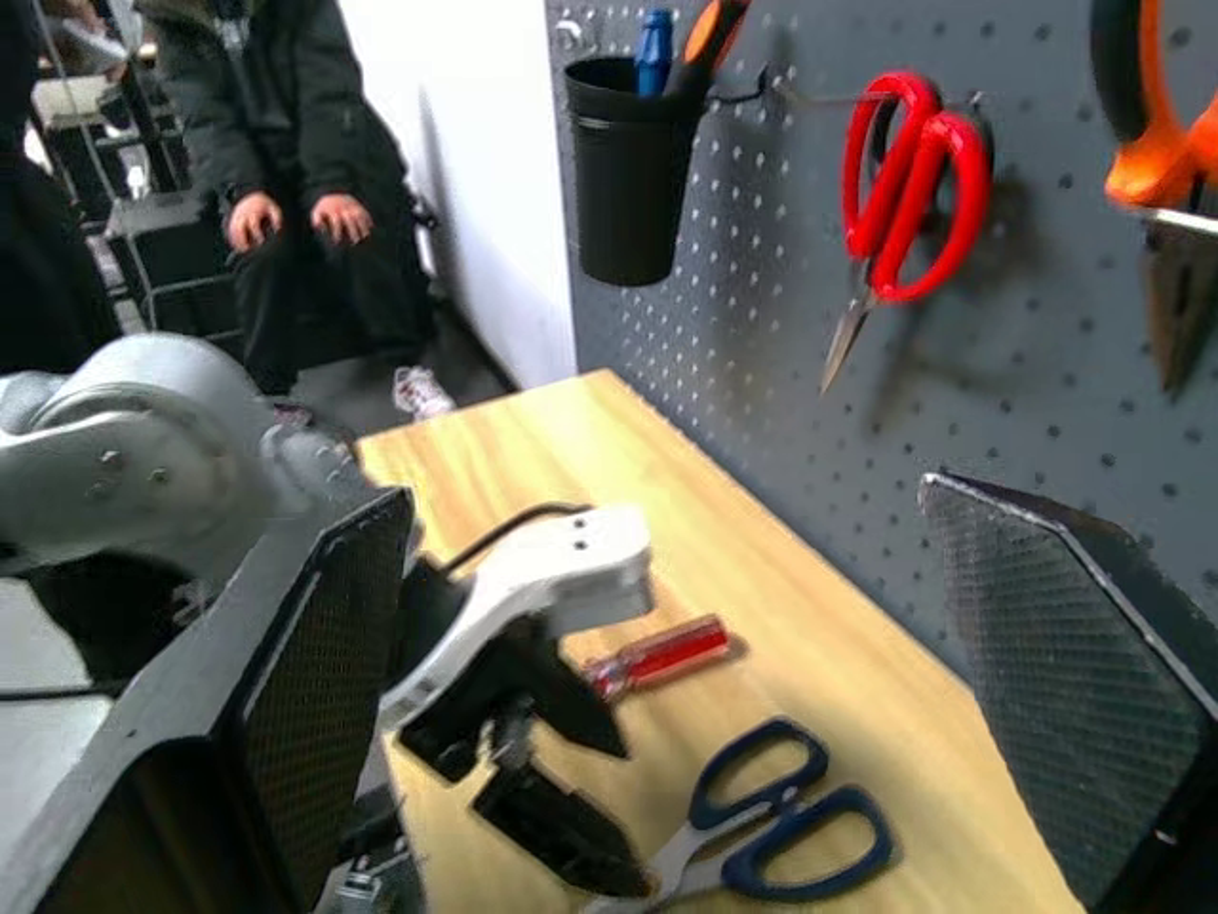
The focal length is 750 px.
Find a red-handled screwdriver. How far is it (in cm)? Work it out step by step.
Position in the image: (699, 642)
Opposite edges: (649, 636), (666, 681)
Apparent span = sqrt((666 - 649)^2 + (681 - 636)^2) = 48 px
Physical span: about 2.7 cm
Depth = focal length * physical span / apparent span = 750 * 2.7 / 48 = 42.2 cm
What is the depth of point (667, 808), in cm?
36.4
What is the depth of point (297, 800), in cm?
6.7
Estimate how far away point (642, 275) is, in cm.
48.8
